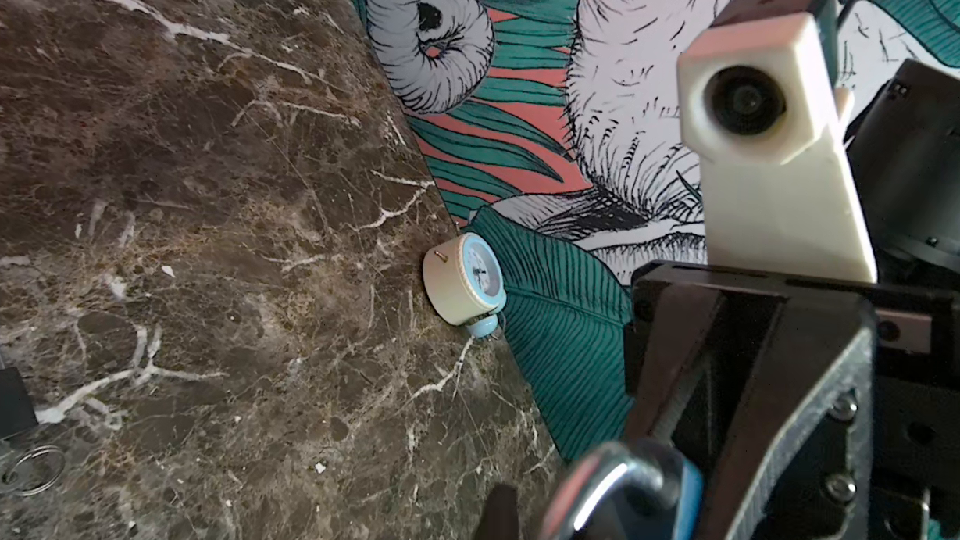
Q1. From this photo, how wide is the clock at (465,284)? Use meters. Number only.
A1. 0.083

